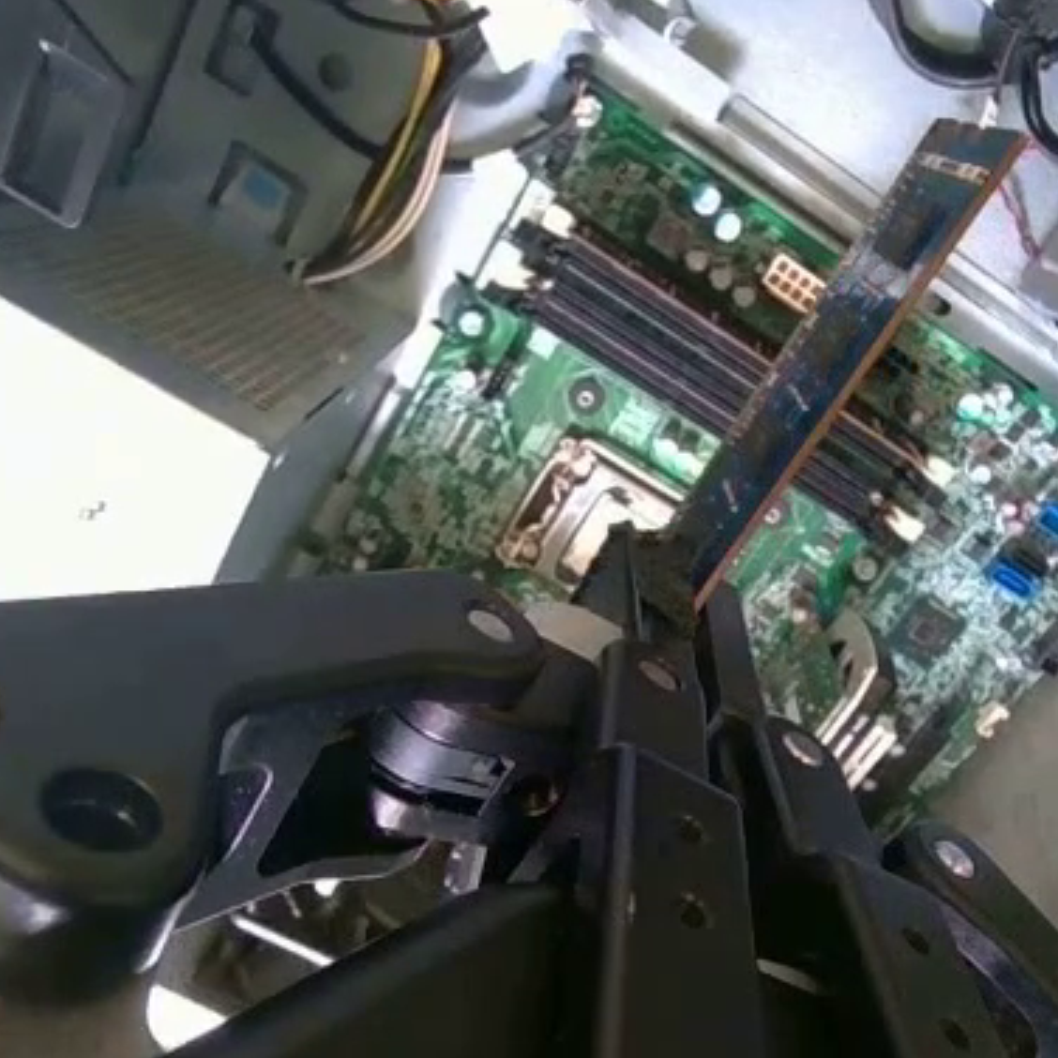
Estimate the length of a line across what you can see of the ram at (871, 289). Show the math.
Physical size ~ 6.7 cm
Edges: (689, 555), (981, 131)
Apparent size = sqrt((981 - 689)**2 + (555 - 131)**2) = 515 px
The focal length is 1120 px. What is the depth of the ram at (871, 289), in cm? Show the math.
Depth = focal length * physical size / apparent size = 1120 * 6.7 / 515 = 14.6 cm
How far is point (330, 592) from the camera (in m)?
0.101
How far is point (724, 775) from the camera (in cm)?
12.3
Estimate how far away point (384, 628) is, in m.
0.100
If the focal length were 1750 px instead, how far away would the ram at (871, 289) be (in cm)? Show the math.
Depth = focal length * physical size / apparent size = 1750 * 6.7 / 515 = 22.8 cm
